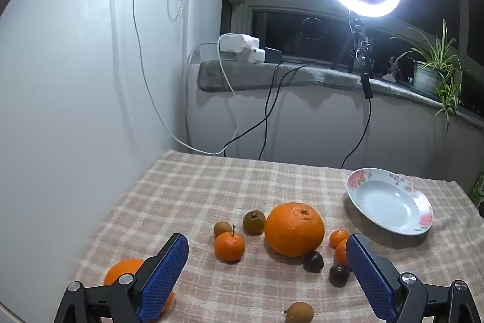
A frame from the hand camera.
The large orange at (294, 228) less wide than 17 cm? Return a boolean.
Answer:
True
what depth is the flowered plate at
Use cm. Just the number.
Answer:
36.5
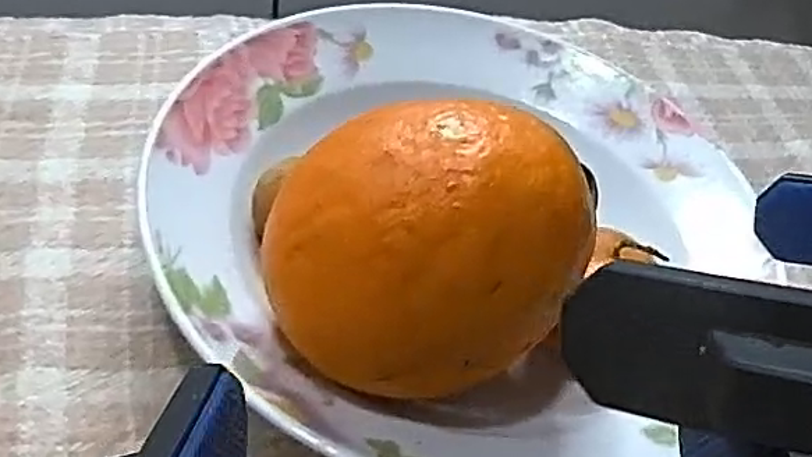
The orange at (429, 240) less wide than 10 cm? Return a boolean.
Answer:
True
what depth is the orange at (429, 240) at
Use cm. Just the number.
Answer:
15.9
